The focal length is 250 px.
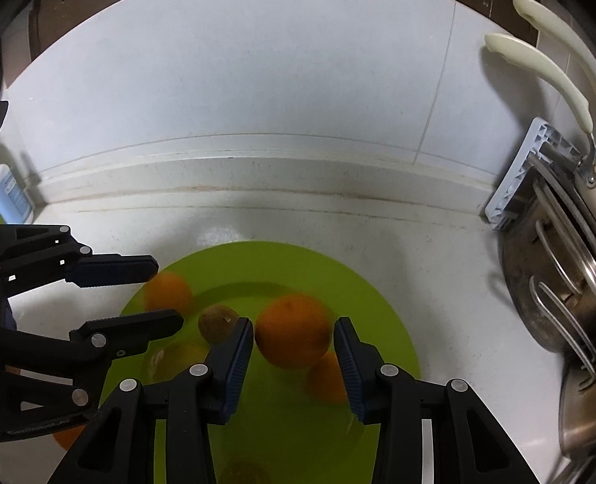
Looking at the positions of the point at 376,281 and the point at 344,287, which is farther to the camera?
the point at 376,281

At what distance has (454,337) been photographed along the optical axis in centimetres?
16.7

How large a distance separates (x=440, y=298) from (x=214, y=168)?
261 millimetres

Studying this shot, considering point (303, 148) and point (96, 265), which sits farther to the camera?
point (303, 148)

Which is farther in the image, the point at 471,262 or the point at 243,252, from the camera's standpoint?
the point at 471,262

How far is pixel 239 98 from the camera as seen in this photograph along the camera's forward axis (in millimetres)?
202

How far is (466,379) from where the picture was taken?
14.1cm

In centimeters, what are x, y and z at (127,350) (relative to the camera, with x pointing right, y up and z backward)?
(-7.9, -4.8, -8.5)

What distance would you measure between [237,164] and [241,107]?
6.2 cm

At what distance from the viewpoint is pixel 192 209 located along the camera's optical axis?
0.816 feet

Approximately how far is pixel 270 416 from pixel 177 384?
9.0 centimetres

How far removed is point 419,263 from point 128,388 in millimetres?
237

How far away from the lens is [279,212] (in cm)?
24.9

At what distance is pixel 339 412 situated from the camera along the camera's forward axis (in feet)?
0.41

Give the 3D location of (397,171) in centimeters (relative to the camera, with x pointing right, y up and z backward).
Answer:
(10.7, 7.7, -24.2)

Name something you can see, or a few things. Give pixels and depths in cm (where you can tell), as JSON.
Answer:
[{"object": "bottle", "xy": [9, 191]}, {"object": "white counter", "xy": [230, 235], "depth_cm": 22.7}, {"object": "green plate", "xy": [393, 326], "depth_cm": 15.4}]

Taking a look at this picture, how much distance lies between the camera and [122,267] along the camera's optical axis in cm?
11.3

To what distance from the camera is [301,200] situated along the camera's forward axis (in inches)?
10.36
